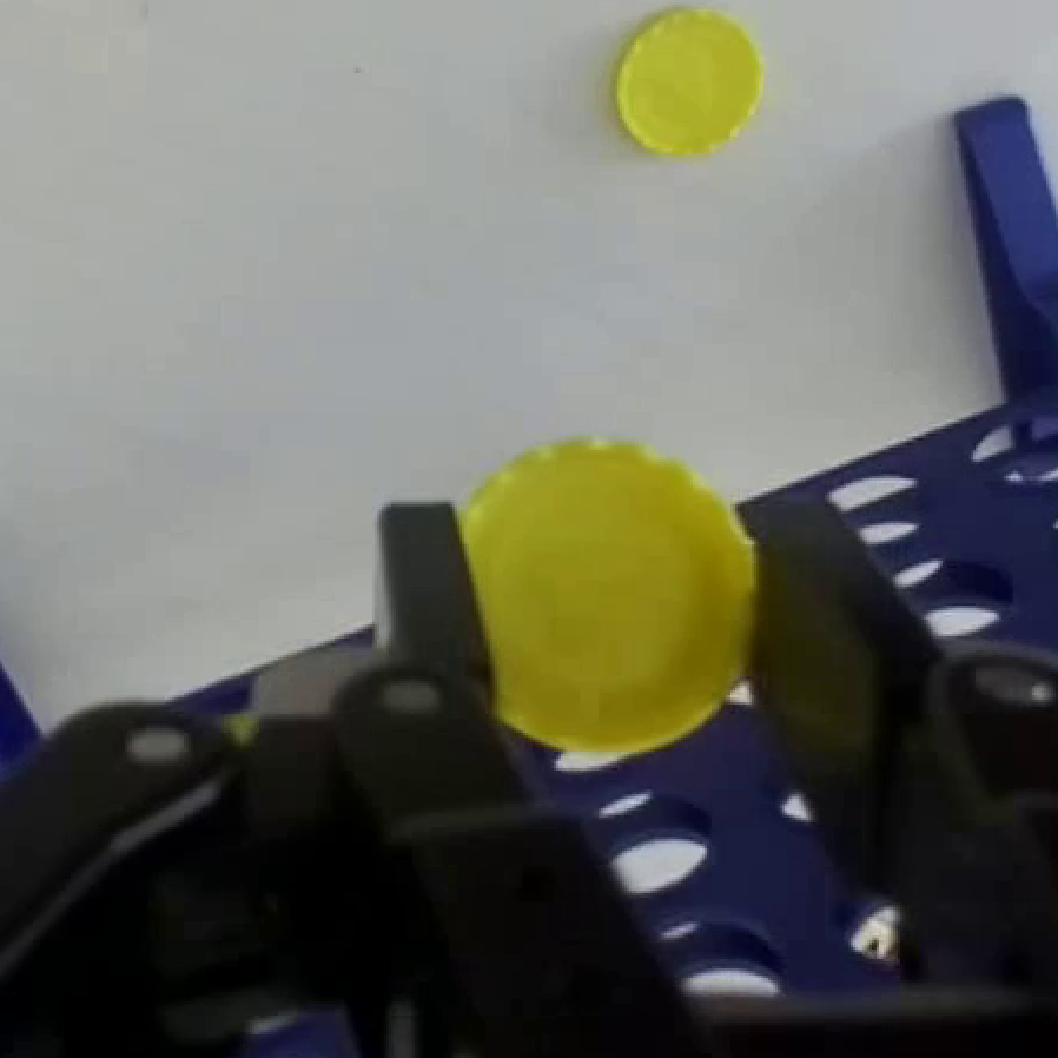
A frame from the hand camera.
gripper aperture needed for the round yellow token at <689, 78>?
Answer:
3.2 cm
Let me know the depth of the yellow circular plastic disc at <606, 543>.
Answer:
17.3 cm
Estimate how far from the lens the round yellow token at <689, 78> is.
Answer:
37.2 cm
